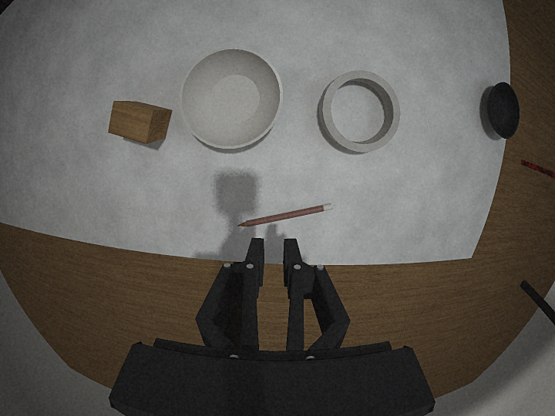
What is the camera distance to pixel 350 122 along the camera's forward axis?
254 mm

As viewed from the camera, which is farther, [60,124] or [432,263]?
[432,263]

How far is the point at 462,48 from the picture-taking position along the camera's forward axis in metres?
0.198

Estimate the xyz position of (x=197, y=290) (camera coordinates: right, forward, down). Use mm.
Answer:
(-507, 1335, 522)

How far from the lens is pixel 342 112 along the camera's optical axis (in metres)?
0.249

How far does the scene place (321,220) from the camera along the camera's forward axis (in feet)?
1.000

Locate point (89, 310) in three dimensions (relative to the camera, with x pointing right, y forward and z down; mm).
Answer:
(-1855, 1557, 1013)

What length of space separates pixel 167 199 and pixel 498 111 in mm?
536

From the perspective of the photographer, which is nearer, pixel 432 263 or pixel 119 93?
pixel 119 93

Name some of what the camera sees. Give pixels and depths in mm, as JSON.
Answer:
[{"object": "block", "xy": [139, 121], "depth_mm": 206}, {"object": "bowl", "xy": [503, 109], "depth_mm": 221}, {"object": "pen", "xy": [287, 215], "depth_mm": 294}]

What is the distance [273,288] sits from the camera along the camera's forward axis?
1.312 m

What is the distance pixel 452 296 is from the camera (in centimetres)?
139.6

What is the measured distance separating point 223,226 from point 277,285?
42.66 inches

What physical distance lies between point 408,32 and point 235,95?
9.50 inches

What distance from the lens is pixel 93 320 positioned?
5.315 ft

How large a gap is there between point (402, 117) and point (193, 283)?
1.392 meters

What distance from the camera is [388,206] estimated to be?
0.295m

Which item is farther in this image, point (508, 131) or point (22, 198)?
point (22, 198)
